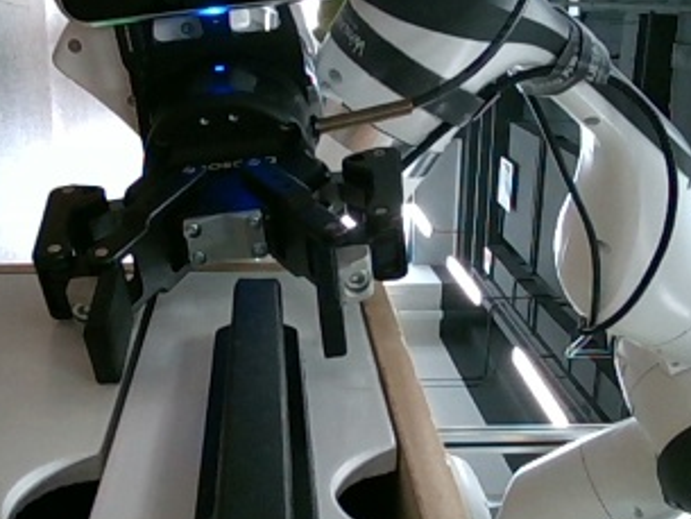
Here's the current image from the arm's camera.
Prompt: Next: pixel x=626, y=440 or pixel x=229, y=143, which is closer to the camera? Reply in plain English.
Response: Should be pixel x=229, y=143.

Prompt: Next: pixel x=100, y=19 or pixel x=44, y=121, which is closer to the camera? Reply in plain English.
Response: Should be pixel x=100, y=19.

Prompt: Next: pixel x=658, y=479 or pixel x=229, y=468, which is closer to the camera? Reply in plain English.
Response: Should be pixel x=229, y=468.

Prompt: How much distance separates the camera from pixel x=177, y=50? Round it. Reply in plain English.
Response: Roughly 31 centimetres from the viewpoint.

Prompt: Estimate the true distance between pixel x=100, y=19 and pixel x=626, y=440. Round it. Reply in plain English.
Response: My estimate is 56 centimetres.

